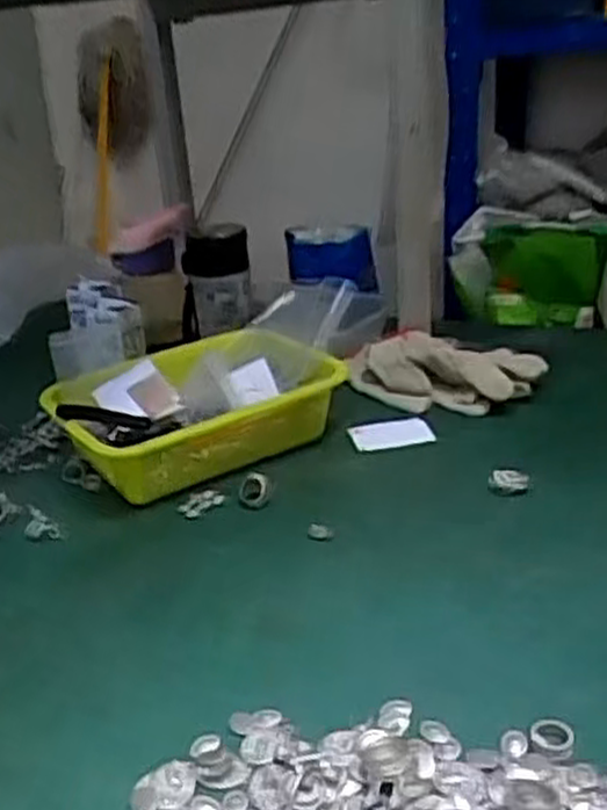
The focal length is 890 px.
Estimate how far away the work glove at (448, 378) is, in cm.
95.8
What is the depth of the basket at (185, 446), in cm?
88.4
